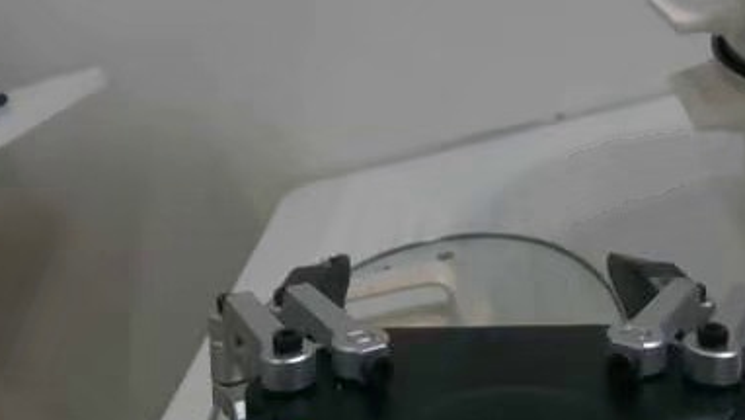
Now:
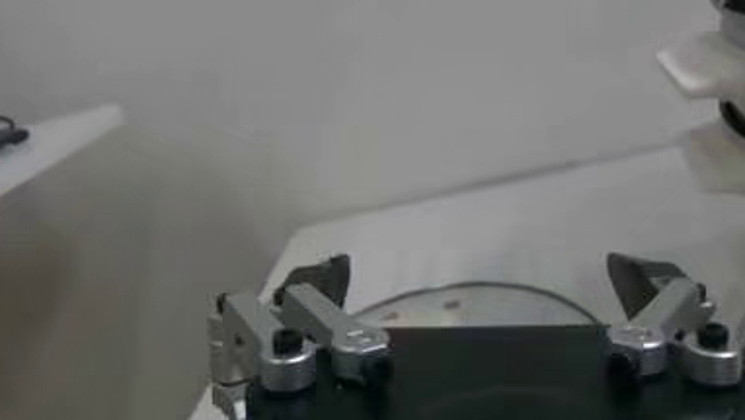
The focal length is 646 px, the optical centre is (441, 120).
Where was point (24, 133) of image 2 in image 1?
[3, 98]
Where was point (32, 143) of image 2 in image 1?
[10, 108]
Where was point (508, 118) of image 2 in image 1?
[497, 71]
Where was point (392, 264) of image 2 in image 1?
[385, 222]
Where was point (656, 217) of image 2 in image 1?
[648, 165]
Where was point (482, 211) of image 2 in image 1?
[473, 165]
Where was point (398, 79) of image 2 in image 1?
[385, 34]
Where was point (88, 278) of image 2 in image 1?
[80, 245]
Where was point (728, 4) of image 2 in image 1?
out of view
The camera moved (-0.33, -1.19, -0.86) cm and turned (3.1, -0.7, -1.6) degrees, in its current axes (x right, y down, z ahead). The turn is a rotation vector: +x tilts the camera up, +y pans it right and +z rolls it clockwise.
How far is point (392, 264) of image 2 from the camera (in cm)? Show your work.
Same point in image 1: (385, 222)
Lens distortion: small
Corrected for the turn = (385, 222) rotated by (-3.1, 0.7, 1.6) degrees = (389, 257)
Parallax in y = 257 - 264 = -7 px, too small to triangulate
Depth by eye: about 63.3 cm
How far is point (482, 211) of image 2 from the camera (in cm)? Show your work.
Same point in image 1: (473, 165)
Lens distortion: small
Corrected for the turn = (473, 165) rotated by (-3.1, 0.7, 1.6) degrees = (479, 201)
Parallax in y = 201 - 211 = -10 px
Pixels from centre = 201 - 120 = 81 px
Depth = (focal length * move down - pixels from centre * move ahead) / parallax = (646 * (-1.19) - 81 * (-0.86)) / (-10) = (-768.74 - (-69.66)) / (-10) = -699.08 / (-10) = 69.9 cm
